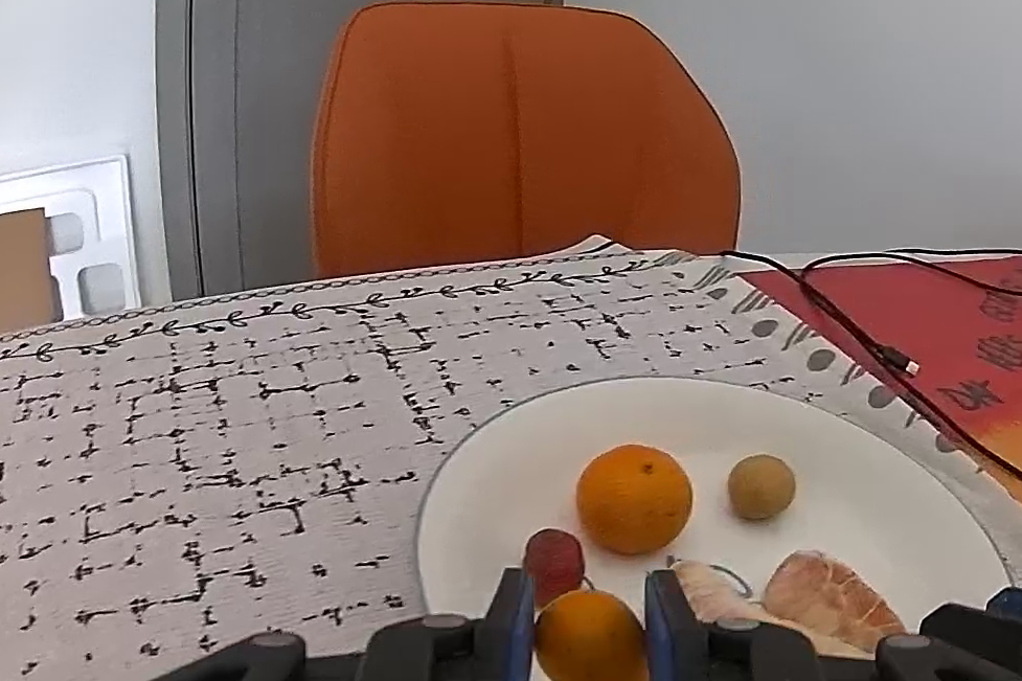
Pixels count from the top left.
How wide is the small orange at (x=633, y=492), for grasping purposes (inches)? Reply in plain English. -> The real-world width of the small orange at (x=633, y=492) is close to 1.6 in.
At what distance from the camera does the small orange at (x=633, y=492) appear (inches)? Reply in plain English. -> Measured from the camera, the small orange at (x=633, y=492) is 10.5 in away.
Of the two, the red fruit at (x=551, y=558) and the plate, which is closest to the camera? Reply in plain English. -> Between the red fruit at (x=551, y=558) and the plate, the one closer to the camera is the red fruit.
